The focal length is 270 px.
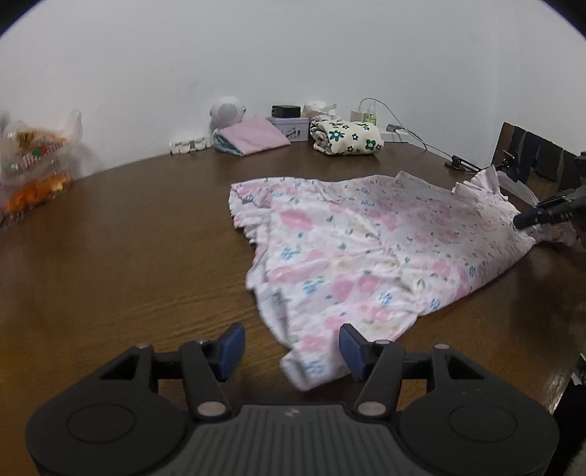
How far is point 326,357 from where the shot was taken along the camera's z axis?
14.7 centimetres

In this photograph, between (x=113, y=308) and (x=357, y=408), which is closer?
(x=357, y=408)

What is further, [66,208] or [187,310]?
[66,208]

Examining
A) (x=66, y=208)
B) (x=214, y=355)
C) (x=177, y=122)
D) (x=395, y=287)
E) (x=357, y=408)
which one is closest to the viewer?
(x=357, y=408)

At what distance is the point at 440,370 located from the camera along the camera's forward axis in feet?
0.244

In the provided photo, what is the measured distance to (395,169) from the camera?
0.506 meters

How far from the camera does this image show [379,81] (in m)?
0.689

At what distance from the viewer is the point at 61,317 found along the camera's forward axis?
18.5 centimetres

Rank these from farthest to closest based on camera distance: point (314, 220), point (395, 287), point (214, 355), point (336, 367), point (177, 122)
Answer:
point (177, 122) > point (314, 220) > point (395, 287) > point (336, 367) > point (214, 355)

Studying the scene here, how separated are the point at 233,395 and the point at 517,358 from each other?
0.745ft

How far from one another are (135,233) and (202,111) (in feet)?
1.492

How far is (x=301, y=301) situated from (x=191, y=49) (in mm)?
674

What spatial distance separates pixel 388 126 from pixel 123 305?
32.98 inches

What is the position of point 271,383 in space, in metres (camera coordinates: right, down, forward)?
(-0.013, 0.072, 0.157)

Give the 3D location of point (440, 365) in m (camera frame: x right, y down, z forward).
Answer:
(0.049, 0.033, 0.078)

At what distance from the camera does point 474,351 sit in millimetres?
174

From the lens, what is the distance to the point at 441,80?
741 millimetres

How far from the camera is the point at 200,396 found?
0.212ft

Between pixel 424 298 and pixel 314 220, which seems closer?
pixel 424 298

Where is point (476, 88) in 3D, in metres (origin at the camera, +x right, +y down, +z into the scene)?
(0.815, -0.790, 0.806)

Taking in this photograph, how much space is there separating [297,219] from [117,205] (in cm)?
31.8

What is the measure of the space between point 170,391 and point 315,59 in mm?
806

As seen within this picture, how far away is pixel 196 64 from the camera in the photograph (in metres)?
0.502
